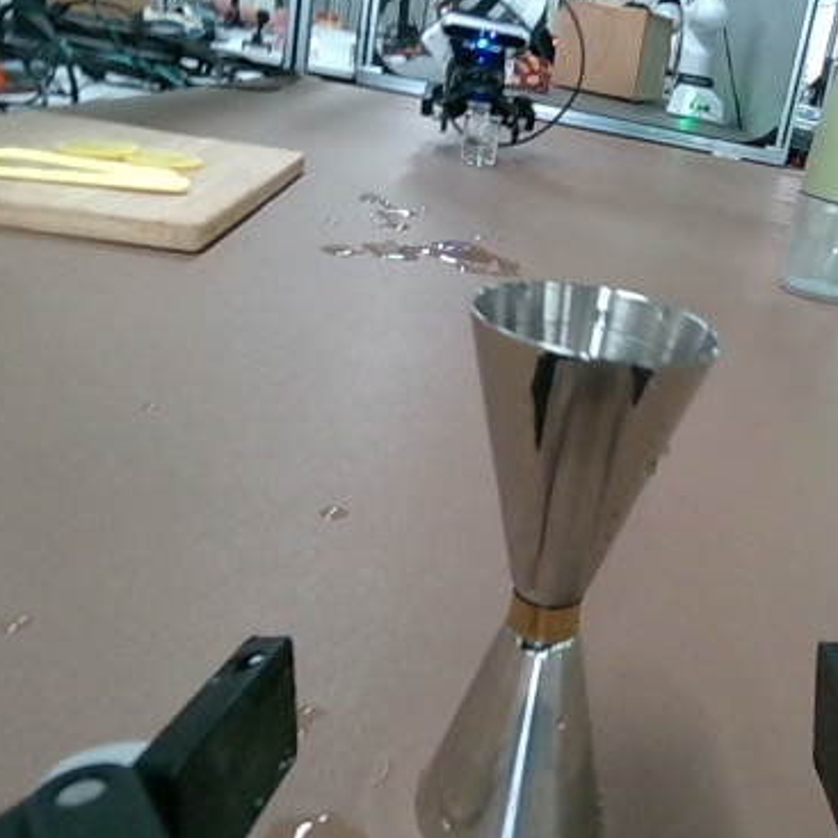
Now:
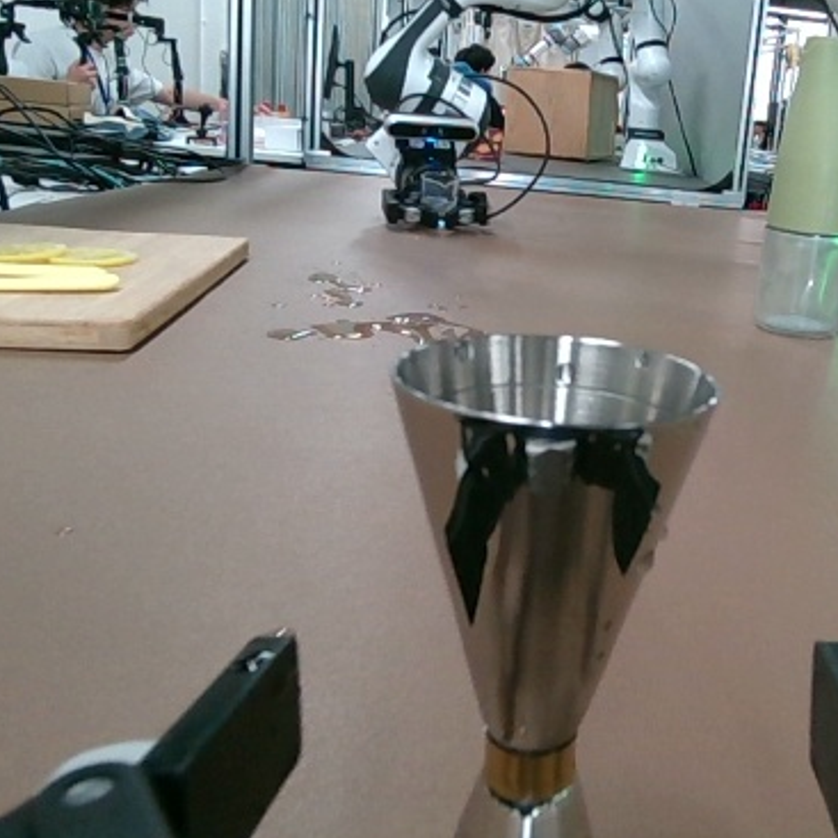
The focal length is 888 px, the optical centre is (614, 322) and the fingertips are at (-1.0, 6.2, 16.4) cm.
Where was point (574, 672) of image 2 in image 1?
[585, 548]
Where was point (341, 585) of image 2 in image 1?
[384, 477]
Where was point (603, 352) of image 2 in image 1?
[633, 304]
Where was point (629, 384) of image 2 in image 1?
[651, 332]
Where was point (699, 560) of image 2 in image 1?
[700, 492]
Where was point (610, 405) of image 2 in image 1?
[635, 347]
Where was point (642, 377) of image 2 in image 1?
[662, 327]
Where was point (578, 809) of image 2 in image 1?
[578, 658]
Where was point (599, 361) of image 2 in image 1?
[629, 311]
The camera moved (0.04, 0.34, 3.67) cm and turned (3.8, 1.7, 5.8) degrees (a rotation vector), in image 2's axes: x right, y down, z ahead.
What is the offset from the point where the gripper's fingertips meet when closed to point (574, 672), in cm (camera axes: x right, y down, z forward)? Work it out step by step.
Match in image 1: (585, 548)
Lens distortion: small
Corrected for the turn = (585, 548) rotated by (-3.8, -1.7, -5.8) degrees = (584, 615)
Disparity in y = 615 - 672 = -57 px
Pixels from centre = 615 - 322 = 293 px
Depth = (focal length * move down - pixels from centre * move ahead) / disparity = (888 * 0.34 - 293 * 3.67) / (-57) = (301.92 - 1075.31) / (-57) = -773.39 / (-57) = 13.6 cm
Right of the camera = (x - centre x) * depth / focal length = (574 - 614) * 13.6 / 888 = -0.6 cm
Down from the camera = (y - centre y) * depth / focal length = (672 - 322) * 13.6 / 888 = 5.4 cm
From the fingertips = (right, down, depth) - fingertips = (-0.6, 5.4, 13.6) - (-1.0, 6.2, 16.4) = (0.4, -0.8, -2.8) cm
Is that point where the fingertips would close? maybe
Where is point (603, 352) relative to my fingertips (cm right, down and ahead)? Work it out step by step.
Match in image 1: (633, 304)
Lens distortion: small
Corrected for the turn = (633, 304) rotated by (-3.8, -1.7, -5.8) degrees = (608, 362)
Disparity in y = 362 - 352 = 10 px
Pixels from centre = 362 - 322 = 40 px
Depth = (focal length * move down - pixels from centre * move ahead) / disparity = (888 * 0.34 - 40 * 3.67) / 10 = (301.92 - 146.8) / 10 = 155.12 / 10 = 15.5 cm
Right of the camera = (x - centre x) * depth / focal length = (603 - 614) * 15.5 / 888 = -0.2 cm
Down from the camera = (y - centre y) * depth / focal length = (352 - 322) * 15.5 / 888 = 0.5 cm
From the fingertips = (right, down, depth) - fingertips = (-0.2, 0.5, 15.5) - (-1.0, 6.2, 16.4) = (0.8, -5.7, -0.9) cm
Is that point where the fingertips would close? no
